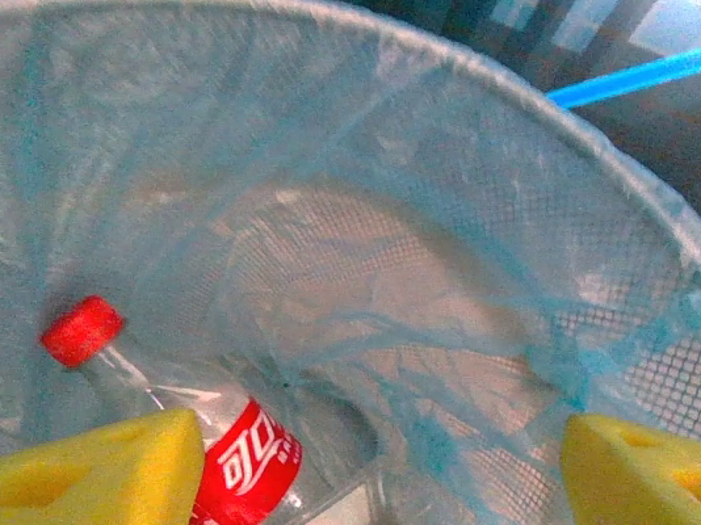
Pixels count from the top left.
Advance the TCP 10 cm along its approach direction: would it remain short of the pale blue bag at column 307, row 189? True or false? true
Robot, how far forward along the gripper's axis is the red-and-white bottle at column 257, row 482 from your fingertips? Tell me briefly. The red-and-white bottle at column 257, row 482: 9.7 cm.
In tool terms, how much left/right and up/down until the tool tip points at the red-and-white bottle at column 257, row 482? Answer in a sentence. Shift 5.8 cm left and 13.5 cm down.
The pale blue bag at column 307, row 189: left or right of the hand? Answer in a sentence. I'd say left.
